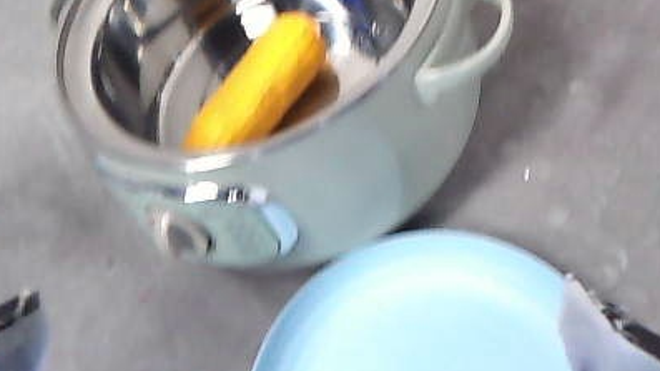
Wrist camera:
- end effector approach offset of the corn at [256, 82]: 32.7 centimeters
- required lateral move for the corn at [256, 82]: Left
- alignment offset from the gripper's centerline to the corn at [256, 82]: 3.2 centimeters to the left / 4.4 centimeters down
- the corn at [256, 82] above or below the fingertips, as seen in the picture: Above
